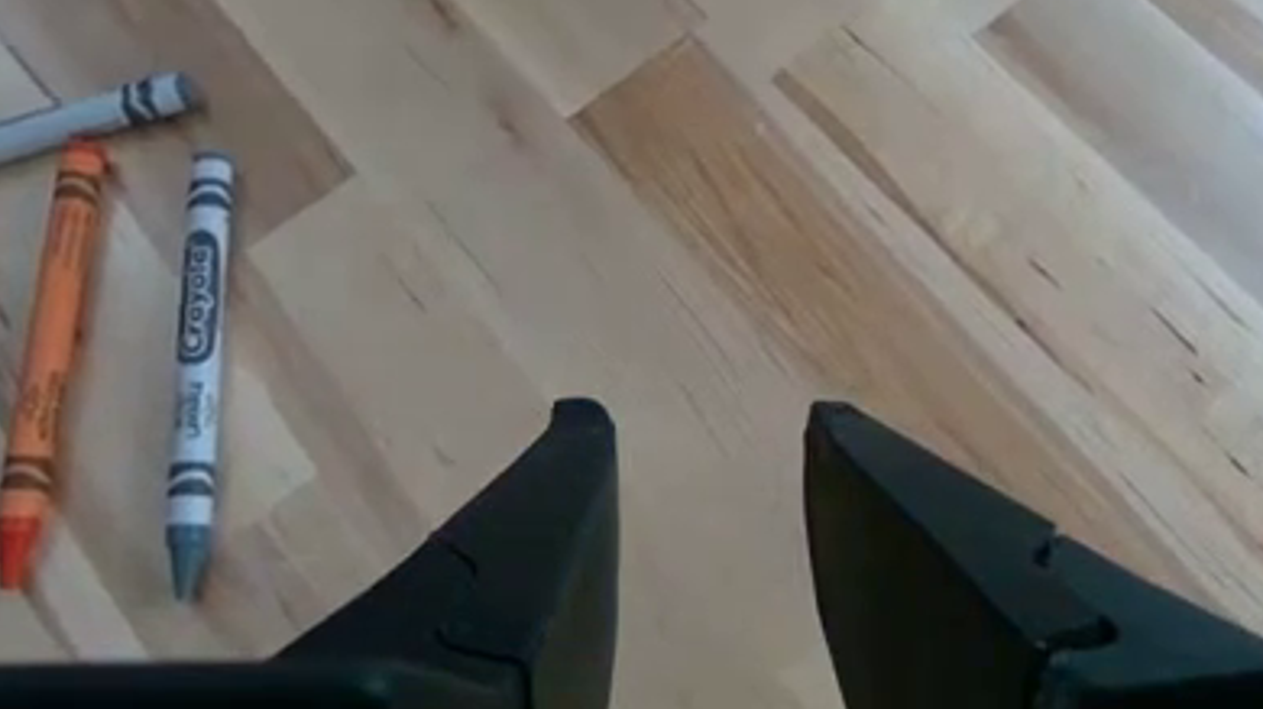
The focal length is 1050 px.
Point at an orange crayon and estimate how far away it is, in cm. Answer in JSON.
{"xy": [82, 163], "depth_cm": 22.4}
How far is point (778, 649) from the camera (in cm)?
20.0
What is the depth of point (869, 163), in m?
0.239
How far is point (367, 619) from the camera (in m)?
0.061
